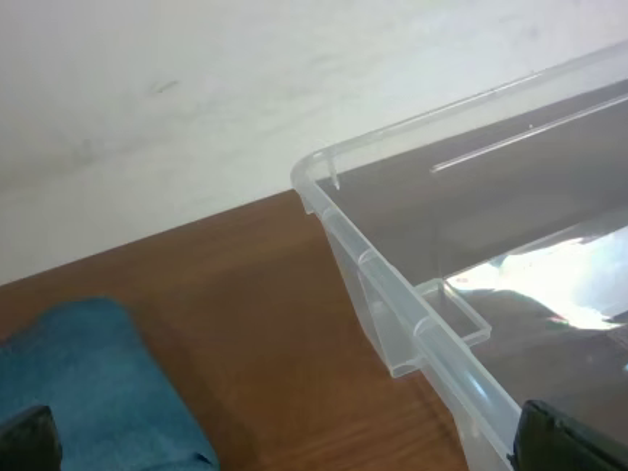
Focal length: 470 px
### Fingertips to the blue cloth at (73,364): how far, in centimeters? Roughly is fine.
29 centimeters

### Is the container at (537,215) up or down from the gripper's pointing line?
down

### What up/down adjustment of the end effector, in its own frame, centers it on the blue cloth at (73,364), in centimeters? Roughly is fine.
14 centimeters down

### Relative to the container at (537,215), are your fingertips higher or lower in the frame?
lower

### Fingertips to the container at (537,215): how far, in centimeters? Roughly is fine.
34 centimeters

